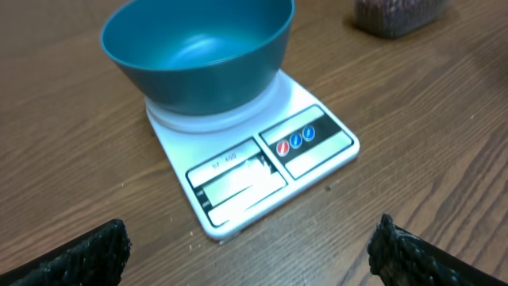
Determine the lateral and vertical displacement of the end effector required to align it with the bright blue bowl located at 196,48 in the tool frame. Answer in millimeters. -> It's 68 mm to the left and 39 mm up in the gripper's frame.
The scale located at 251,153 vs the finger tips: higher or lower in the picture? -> In the picture, the scale located at 251,153 appears higher than the finger tips.
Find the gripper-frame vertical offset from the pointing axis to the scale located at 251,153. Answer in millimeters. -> For the arm to point straight at the scale located at 251,153, its up/down shift in the gripper's frame is 35 mm down.
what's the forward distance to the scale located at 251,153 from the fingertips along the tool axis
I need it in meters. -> Roughly 0.129 m ahead of the tips.
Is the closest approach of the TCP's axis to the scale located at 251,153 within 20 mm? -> No.
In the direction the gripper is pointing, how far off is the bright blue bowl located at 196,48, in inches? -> Close to 9.7 in.
